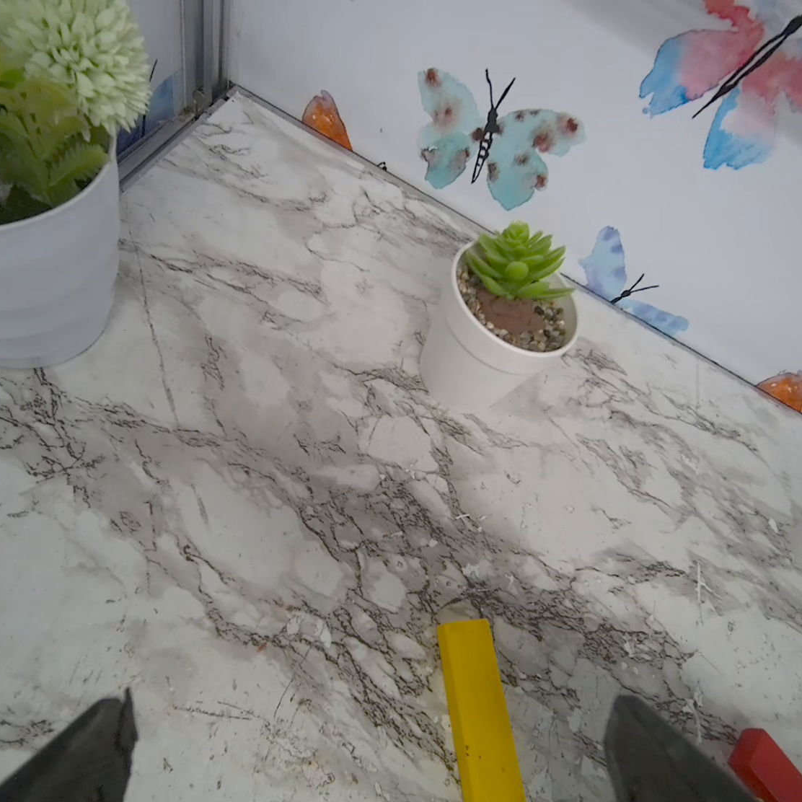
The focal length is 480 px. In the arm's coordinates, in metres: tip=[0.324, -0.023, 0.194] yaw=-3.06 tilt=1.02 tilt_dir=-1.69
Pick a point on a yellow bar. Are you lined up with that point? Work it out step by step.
Yellow bar: at (481, 723)
Going straight down, the gripper lands at: (250, 727)
Offset right in the picture ≈ 0.122 m
Offset up in the picture ≈ 0.001 m
Picture right, in the arm's axes = (cos(yaw), sin(yaw)) = (cos(-3.06), sin(-3.06)) = (-0.997, -0.082)
Picture up, in the arm's axes = (-sin(yaw), cos(yaw)) = (0.082, -0.997)
Move = offset right × picture right + offset up × picture up = 0.122 × (-0.997, -0.082) + 0.001 × (0.082, -0.997) = (-0.122, -0.011) m
Target = tip + move = (0.324, -0.023) + (-0.122, -0.011) = (0.202, -0.034) m
Length of the move = √((-0.122)² + (-0.011)²) = 0.122 m
Lined up (within 0.02 m)? 0.122 ≥ 0.02, so no
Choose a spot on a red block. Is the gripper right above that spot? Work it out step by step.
Red block: at (779, 784)
Going straight down, the gripper lands at: (250, 727)
Offset right in the picture ≈ 0.321 m
Offset up in the picture ≈ -0.030 m
Picture right, in the arm's axes = (cos(yaw), sin(yaw)) = (cos(-3.06), sin(-3.06)) = (-0.997, -0.082)
Picture up, in the arm's axes = (-sin(yaw), cos(yaw)) = (0.082, -0.997)
Move = offset right × picture right + offset up × picture up = 0.321 × (-0.997, -0.082) + (-0.030) × (0.082, -0.997) = (-0.322, 0.004) m
Target = tip + move = (0.324, -0.023) + (-0.322, 0.004) = (0.002, -0.019) m
Length of the move = √((-0.322)² + 0.004²) = 0.322 m
Lined up (within 0.02 m)? 0.322 ≥ 0.02, so no
